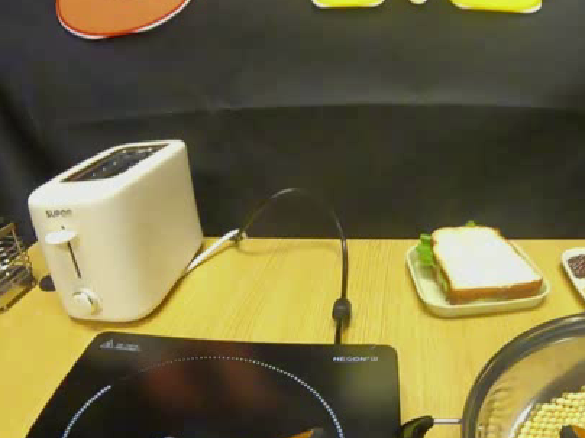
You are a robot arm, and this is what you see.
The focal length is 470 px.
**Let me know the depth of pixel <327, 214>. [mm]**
695 mm.

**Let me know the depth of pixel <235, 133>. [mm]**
690 mm.

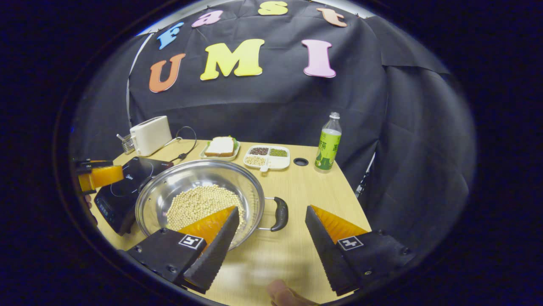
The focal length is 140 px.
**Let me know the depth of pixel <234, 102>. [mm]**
646 mm.

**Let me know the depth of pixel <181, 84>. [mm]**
581 mm.

